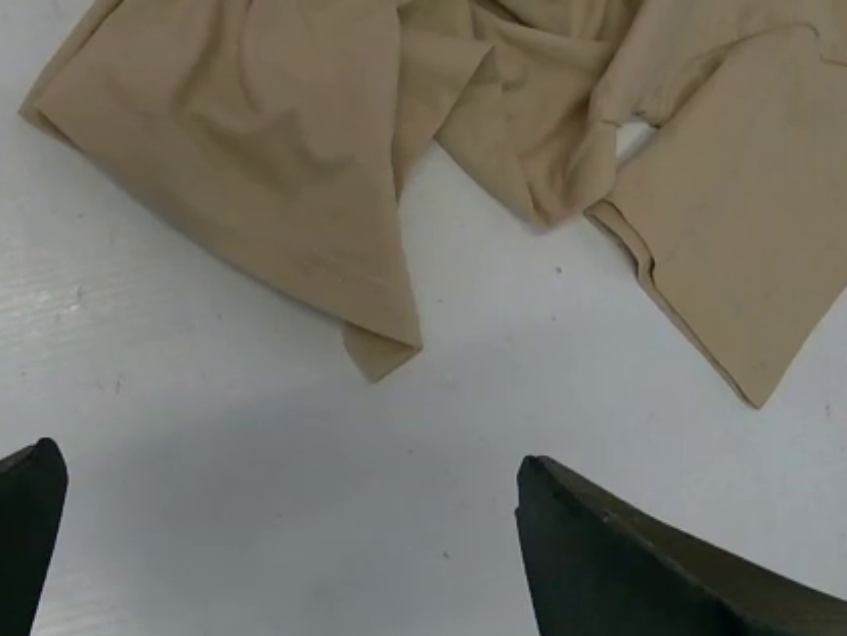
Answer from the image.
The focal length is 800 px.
lateral correction for the tan cloth at (x=266, y=71) ... Left.
forward end effector travel left to the tan cloth at (x=266, y=71) ... 21 cm.
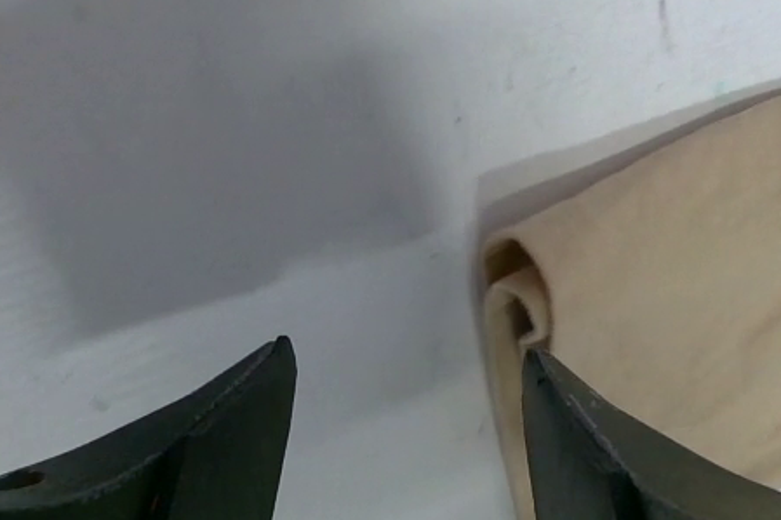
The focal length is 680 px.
lateral correction for the tan cloth at (x=774, y=284) ... Right.
forward end effector travel left to the tan cloth at (x=774, y=284) ... 8 cm.
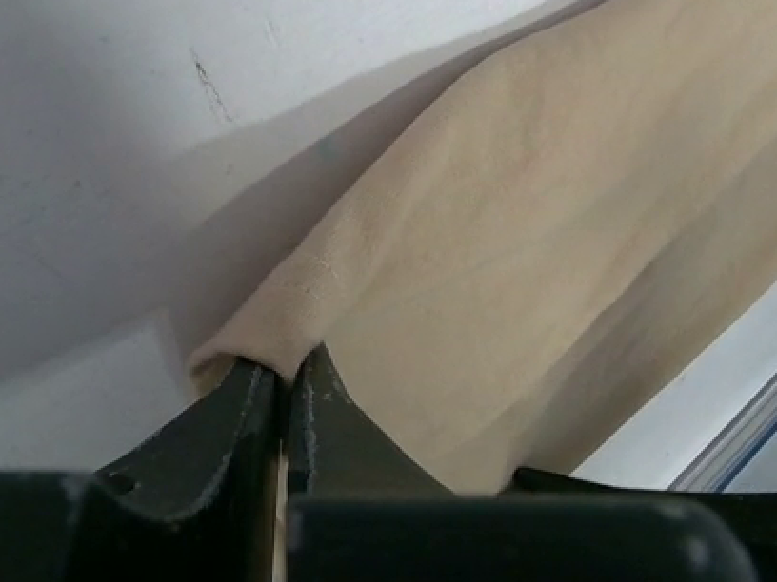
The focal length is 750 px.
lateral correction for the tan cloth at (x=614, y=185) ... Right.
forward end effector travel left to the tan cloth at (x=614, y=185) ... 9 cm.
